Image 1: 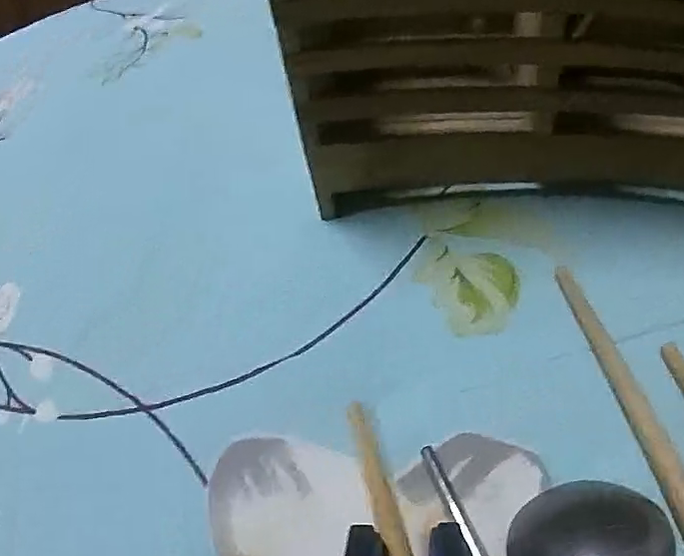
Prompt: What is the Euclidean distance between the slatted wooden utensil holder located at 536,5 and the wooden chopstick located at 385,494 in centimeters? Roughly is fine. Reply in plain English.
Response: From the slatted wooden utensil holder located at 536,5 to the wooden chopstick located at 385,494 it is 13 centimetres.

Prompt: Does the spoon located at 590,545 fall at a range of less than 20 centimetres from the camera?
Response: yes

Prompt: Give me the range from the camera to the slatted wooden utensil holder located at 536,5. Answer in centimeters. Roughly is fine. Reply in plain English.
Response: From the viewpoint of this photo, the slatted wooden utensil holder located at 536,5 is 15 centimetres away.

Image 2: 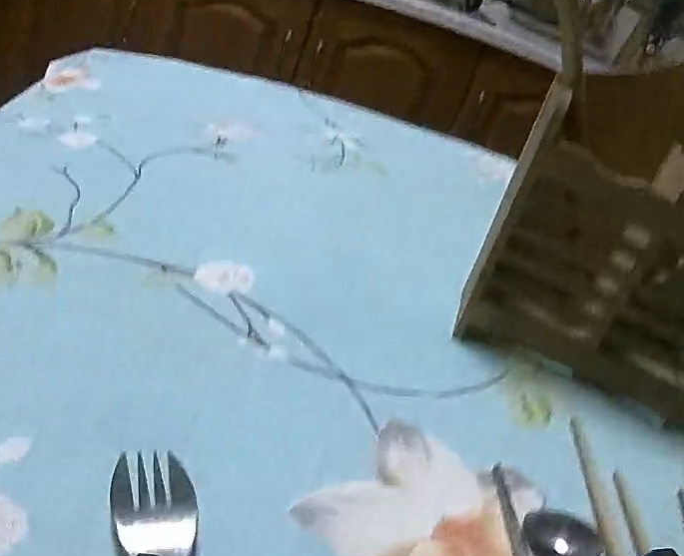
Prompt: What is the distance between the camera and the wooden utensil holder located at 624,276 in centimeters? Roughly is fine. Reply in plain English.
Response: The distance from the camera to the wooden utensil holder located at 624,276 is 29 centimetres.

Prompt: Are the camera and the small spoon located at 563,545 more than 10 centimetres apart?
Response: yes

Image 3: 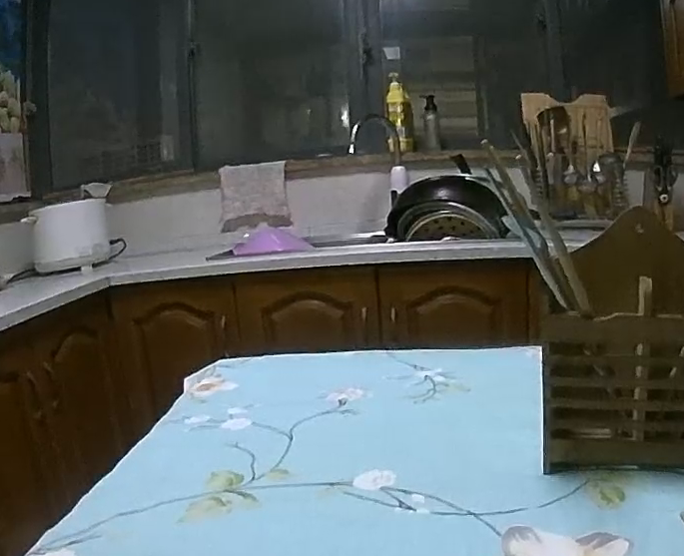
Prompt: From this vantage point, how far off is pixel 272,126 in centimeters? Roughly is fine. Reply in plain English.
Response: In this image, the depth of pixel 272,126 is roughly 214 centimetres.

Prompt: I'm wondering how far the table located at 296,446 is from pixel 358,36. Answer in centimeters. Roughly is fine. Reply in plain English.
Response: Pixel 358,36 and the table located at 296,446 are 186 centimetres apart.

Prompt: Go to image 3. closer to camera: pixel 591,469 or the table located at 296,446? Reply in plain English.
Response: Between pixel 591,469 and the table located at 296,446, the lens is nearest to pixel 591,469.

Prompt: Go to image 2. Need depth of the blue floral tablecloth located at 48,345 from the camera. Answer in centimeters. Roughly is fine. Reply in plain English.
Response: The blue floral tablecloth located at 48,345 has a depth from the camera of 24 centimetres.

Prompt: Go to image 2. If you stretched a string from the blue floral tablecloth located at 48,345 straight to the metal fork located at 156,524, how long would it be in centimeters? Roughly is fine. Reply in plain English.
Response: The segment joining the blue floral tablecloth located at 48,345 and the metal fork located at 156,524 has a length of 10 centimetres.

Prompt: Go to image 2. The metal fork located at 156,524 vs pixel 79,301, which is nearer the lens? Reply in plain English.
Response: Checking the metal fork located at 156,524 against pixel 79,301, the one with less depth is the metal fork located at 156,524.

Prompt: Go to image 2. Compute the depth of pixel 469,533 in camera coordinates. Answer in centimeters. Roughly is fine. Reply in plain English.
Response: Pixel 469,533 is at a depth of 22 centimetres.

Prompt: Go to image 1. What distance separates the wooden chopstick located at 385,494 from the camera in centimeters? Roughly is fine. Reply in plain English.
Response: The estimated depth of the wooden chopstick located at 385,494 from the camera is 13 centimetres.

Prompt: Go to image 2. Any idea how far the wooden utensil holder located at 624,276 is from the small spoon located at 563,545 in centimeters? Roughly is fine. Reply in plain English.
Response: The distance from the wooden utensil holder located at 624,276 to the small spoon located at 563,545 is 14 centimetres.

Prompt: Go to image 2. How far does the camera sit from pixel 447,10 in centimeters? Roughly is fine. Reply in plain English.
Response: Relative to the camera, pixel 447,10 sits at a depth of 124 centimetres.

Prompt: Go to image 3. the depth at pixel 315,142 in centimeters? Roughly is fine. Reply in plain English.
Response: Pixel 315,142 sits 214 centimetres from the camera.

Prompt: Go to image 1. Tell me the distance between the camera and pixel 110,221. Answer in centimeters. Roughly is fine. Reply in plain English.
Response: Pixel 110,221 is at a depth of 22 centimetres.

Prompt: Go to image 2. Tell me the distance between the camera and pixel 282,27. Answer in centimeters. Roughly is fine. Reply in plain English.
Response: The image puts pixel 282,27 at a depth of 122 centimetres.

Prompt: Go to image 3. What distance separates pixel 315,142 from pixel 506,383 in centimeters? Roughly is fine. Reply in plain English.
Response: distance from pixel 315,142 to pixel 506,383 is roughly 165 centimetres

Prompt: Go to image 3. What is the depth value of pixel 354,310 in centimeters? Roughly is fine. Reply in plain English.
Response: The image puts pixel 354,310 at a depth of 148 centimetres.

